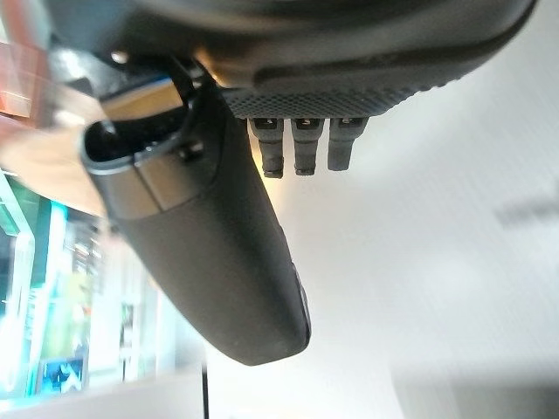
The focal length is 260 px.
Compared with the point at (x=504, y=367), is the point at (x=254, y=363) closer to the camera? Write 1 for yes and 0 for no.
1

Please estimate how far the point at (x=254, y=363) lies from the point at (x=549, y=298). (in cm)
18.2 centimeters.

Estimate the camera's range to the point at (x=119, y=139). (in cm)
4.9 centimeters.

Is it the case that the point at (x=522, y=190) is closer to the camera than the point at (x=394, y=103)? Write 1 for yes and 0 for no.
0

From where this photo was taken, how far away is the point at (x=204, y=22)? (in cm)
4.1 centimeters.

